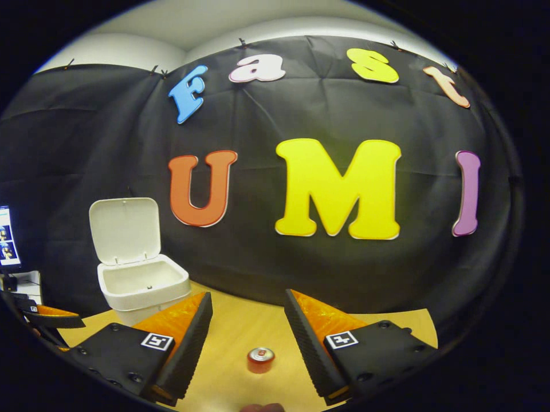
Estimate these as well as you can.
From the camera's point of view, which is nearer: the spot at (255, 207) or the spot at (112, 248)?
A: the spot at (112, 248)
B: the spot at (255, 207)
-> A
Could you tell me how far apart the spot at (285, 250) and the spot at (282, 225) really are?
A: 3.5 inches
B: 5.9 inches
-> A
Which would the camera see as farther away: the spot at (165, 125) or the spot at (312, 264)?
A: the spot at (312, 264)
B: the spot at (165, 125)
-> B
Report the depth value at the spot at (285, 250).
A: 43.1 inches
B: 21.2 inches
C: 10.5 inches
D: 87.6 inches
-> B
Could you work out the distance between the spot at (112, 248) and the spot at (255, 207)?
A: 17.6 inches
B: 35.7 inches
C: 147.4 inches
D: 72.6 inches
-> A
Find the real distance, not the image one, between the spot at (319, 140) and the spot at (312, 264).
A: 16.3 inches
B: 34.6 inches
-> A
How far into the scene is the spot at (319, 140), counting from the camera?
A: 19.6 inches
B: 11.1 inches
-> A
